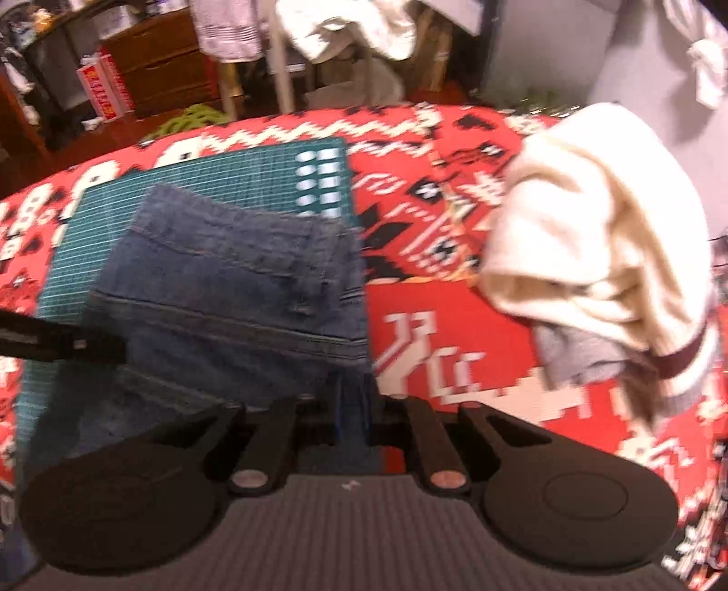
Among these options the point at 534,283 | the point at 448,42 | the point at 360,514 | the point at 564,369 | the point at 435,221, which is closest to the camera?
the point at 360,514

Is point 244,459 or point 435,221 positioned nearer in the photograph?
point 244,459

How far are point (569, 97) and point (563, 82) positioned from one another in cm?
9.1

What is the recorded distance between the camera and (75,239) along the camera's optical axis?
0.819 feet

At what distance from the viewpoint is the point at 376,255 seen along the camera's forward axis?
226mm

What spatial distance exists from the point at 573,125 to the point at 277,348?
0.22 m

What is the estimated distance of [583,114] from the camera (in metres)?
0.18

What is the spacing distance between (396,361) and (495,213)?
5.62 inches

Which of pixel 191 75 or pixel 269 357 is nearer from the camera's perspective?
pixel 269 357

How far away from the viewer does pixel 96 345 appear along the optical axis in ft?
0.51

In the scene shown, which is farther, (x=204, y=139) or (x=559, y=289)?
(x=204, y=139)

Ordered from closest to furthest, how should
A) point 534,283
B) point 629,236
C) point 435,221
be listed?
point 629,236
point 534,283
point 435,221

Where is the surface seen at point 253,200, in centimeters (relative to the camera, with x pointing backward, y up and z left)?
(-25.4, 7.9, 7.7)

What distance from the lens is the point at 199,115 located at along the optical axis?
1.08 m

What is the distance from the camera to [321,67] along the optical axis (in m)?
1.12

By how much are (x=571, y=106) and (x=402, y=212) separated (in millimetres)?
1322

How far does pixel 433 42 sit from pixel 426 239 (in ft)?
4.11

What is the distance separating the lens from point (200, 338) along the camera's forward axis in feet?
0.58

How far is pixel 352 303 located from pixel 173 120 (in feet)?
4.49

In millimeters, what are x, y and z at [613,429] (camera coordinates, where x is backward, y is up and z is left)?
(-160, -86, -174)

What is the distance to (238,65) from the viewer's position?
1.01 meters

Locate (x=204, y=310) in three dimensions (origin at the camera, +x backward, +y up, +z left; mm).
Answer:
(-183, -6, 85)

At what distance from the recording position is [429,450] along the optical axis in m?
0.07
